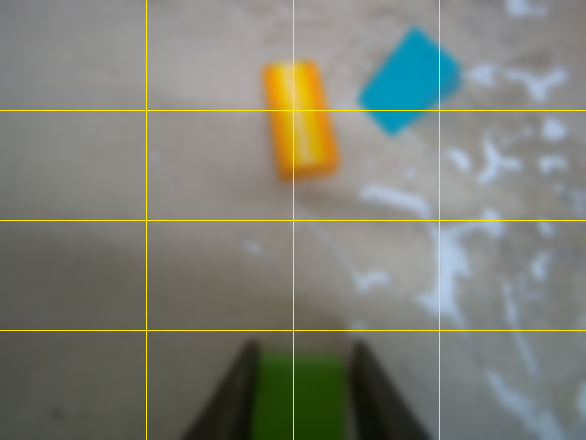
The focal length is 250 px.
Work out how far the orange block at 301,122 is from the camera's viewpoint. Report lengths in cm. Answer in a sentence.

In camera coordinates, the orange block at 301,122 has a depth of 11.7 cm.

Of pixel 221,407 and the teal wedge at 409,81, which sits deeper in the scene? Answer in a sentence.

Ranking pixel 221,407 and the teal wedge at 409,81 by depth, the farther comes out as the teal wedge at 409,81.

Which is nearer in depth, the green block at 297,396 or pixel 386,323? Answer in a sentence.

Looking at the green block at 297,396 and pixel 386,323, what sits nearer the lens is the green block at 297,396.

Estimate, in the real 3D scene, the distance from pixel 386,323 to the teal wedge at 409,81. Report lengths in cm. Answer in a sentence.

Measured in 3D, the distance from pixel 386,323 to the teal wedge at 409,81 is 11.0 cm.

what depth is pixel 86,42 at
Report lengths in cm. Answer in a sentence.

The camera depth at pixel 86,42 is 15.2 cm.

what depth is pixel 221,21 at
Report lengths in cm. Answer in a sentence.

From where the picture was taken, pixel 221,21 is about 15.7 cm away.

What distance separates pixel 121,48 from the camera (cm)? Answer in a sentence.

From the lens, pixel 121,48 is about 15.0 cm away.

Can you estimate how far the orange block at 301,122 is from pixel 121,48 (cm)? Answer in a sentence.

Measured point to point, pixel 121,48 and the orange block at 301,122 are 12.2 cm apart.

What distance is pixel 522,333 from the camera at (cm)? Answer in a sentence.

The estimated depth of pixel 522,333 from the camera is 10.1 cm.

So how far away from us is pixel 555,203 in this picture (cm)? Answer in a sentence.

From where the picture was taken, pixel 555,203 is about 11.9 cm away.

